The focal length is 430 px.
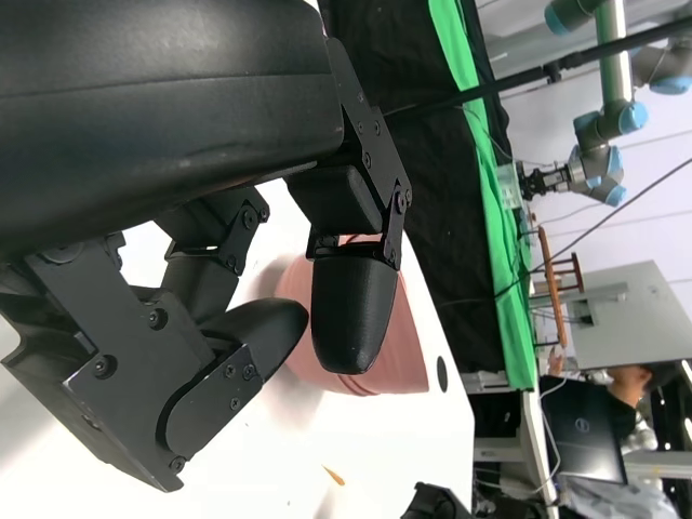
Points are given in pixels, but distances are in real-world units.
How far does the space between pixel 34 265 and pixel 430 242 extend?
0.994 metres

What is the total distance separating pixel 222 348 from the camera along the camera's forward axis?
0.103m

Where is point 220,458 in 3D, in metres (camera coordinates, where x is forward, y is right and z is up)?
(0.244, -0.076, -0.115)

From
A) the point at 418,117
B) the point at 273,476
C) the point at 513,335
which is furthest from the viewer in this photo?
the point at 513,335

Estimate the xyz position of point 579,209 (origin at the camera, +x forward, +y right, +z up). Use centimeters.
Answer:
(203.2, 108.3, 24.0)

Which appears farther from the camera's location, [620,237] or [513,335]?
[620,237]

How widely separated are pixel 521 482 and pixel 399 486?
1.238 meters

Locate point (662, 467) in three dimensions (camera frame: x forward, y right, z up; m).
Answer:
(2.305, 1.685, -1.133)

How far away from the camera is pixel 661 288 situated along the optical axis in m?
1.516

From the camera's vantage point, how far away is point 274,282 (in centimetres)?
32.4

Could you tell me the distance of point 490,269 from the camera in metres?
1.023

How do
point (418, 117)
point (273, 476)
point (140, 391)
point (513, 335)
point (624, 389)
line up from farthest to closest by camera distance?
point (624, 389) > point (513, 335) > point (418, 117) > point (273, 476) > point (140, 391)

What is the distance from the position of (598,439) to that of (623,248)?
3.458ft

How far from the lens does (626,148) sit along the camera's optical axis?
6.174ft

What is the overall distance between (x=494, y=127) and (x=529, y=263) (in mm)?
644

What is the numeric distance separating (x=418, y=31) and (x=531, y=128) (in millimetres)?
1309

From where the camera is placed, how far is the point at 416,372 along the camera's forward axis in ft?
0.846

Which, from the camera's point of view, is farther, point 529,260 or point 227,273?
point 529,260

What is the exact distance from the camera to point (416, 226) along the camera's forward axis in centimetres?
101.7

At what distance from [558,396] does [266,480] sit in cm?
156.5

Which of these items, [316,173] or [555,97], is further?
[555,97]

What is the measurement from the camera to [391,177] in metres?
0.142

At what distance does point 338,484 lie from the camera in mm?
352
